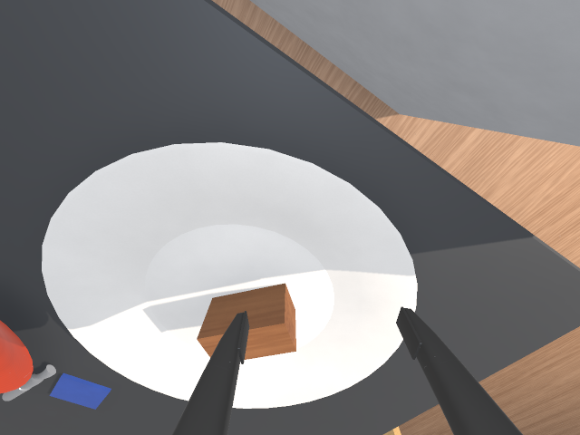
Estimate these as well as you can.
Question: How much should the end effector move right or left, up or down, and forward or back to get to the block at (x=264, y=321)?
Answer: left 1.4 inches; down 1.1 inches; forward 0.7 inches

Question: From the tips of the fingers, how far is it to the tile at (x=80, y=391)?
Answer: 12.5 inches

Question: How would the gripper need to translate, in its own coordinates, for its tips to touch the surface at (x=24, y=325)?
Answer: left 10.2 inches; down 3.2 inches; forward 2.1 inches

